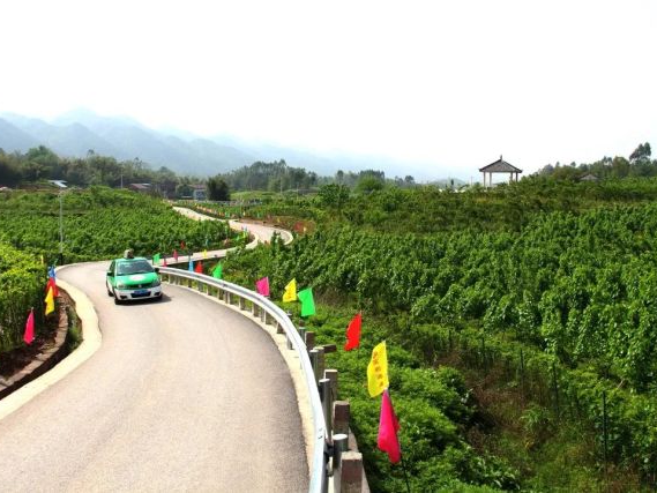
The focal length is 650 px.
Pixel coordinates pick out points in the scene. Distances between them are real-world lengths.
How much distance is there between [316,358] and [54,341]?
7.97 metres

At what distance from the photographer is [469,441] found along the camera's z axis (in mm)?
11024

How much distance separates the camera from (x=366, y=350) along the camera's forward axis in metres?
14.2

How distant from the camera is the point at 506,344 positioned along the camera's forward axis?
16.9 m

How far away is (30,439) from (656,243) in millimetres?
25366

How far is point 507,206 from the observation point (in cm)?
4567

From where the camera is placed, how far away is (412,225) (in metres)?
42.1

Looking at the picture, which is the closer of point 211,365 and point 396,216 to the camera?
point 211,365

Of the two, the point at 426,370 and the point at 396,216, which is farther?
the point at 396,216

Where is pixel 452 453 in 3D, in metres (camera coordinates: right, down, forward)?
(1.76, 2.94, 9.28)

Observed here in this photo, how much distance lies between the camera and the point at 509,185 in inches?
2254

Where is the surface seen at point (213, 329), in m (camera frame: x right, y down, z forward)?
(-2.98, 2.14, 16.72)

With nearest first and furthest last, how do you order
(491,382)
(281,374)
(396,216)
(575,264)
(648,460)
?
(648,460) → (281,374) → (491,382) → (575,264) → (396,216)

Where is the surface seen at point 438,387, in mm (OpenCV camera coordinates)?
(1993, 2560, 11854)

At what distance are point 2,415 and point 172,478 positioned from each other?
13.1 feet

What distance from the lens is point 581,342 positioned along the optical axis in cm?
1547

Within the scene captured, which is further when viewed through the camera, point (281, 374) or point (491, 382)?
point (491, 382)

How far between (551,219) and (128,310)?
26.4 metres

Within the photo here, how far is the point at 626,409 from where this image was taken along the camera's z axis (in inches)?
466

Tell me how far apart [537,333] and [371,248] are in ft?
41.2

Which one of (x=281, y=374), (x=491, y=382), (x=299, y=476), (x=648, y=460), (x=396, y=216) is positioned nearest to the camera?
(x=299, y=476)

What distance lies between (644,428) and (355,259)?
15.3 m

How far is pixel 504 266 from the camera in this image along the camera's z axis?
2293 centimetres
